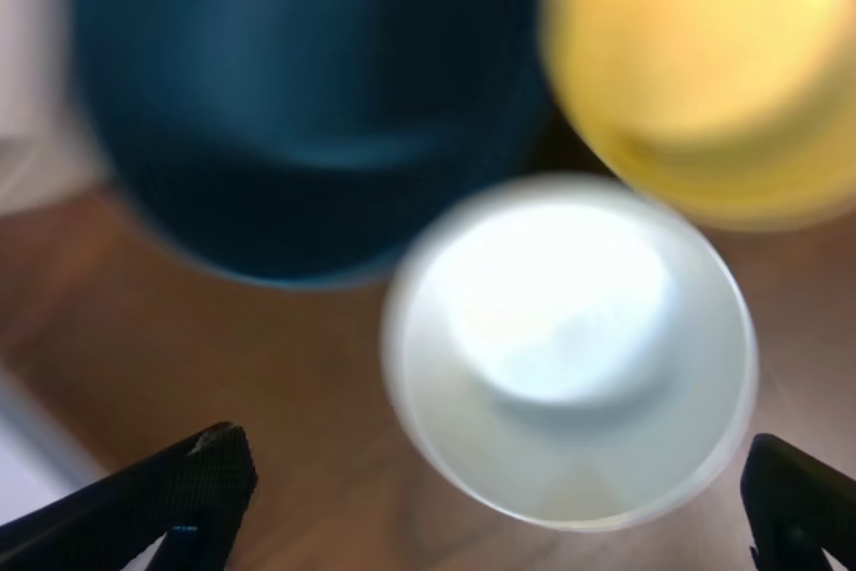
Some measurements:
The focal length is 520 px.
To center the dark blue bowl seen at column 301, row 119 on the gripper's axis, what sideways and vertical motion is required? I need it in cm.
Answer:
The sideways and vertical offset from the gripper's axis to the dark blue bowl seen at column 301, row 119 is 8.5 centimeters to the left and 4.3 centimeters up.
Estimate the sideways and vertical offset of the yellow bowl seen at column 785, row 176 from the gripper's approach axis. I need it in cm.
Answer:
The alignment correction needed for the yellow bowl seen at column 785, row 176 in the gripper's own frame is 11.0 centimeters to the right and 2.8 centimeters up.
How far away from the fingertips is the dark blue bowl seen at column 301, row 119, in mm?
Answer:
Around 192 millimeters to the dark blue bowl seen at column 301, row 119.
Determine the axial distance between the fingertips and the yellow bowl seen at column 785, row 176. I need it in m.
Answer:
0.119 meters more.
